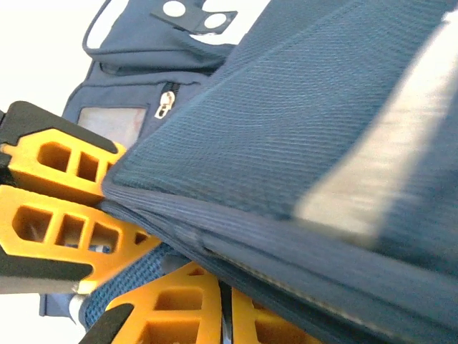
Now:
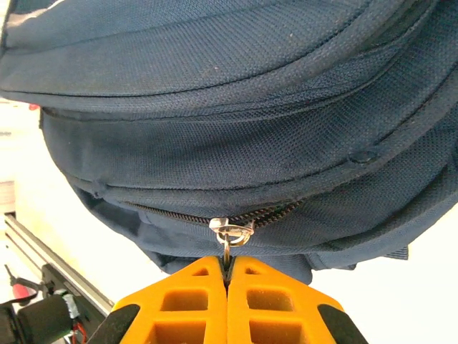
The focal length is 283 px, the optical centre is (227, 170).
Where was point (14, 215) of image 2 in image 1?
out of view
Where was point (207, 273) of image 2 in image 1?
on the gripper
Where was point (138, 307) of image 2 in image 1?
on the gripper
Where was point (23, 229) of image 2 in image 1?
out of view
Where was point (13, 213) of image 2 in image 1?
out of view
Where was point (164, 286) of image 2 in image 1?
on the gripper
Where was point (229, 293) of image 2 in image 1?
on the gripper
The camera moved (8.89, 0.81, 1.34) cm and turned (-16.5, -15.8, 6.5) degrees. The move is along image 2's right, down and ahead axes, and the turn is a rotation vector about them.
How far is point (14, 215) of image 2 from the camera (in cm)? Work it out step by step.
Same point in image 1: out of view, so can't triangulate
Depth by eye ≈ 57.7 cm
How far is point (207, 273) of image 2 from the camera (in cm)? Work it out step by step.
Same point in image 1: it moves with the camera, so can't triangulate
Depth by eye ≈ 8.0 cm
